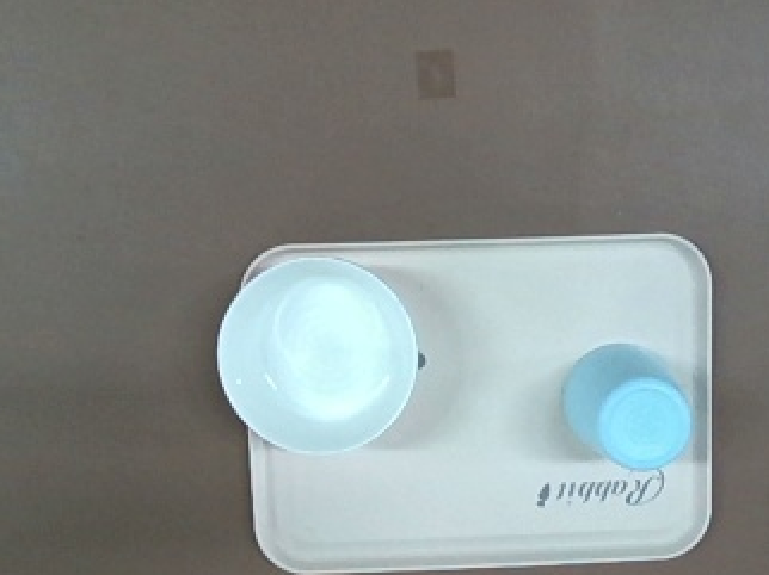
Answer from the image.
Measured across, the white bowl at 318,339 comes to 11.9 cm.
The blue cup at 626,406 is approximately 6.3 cm in width.
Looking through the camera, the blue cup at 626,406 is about 53.0 cm away.
